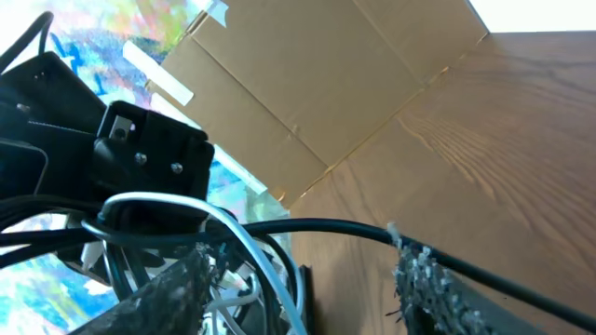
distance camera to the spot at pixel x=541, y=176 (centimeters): 44
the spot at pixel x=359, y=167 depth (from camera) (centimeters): 87
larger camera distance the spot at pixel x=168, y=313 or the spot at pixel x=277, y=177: spot at pixel x=277, y=177
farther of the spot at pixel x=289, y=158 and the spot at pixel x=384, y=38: spot at pixel x=289, y=158
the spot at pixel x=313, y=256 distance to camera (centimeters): 74
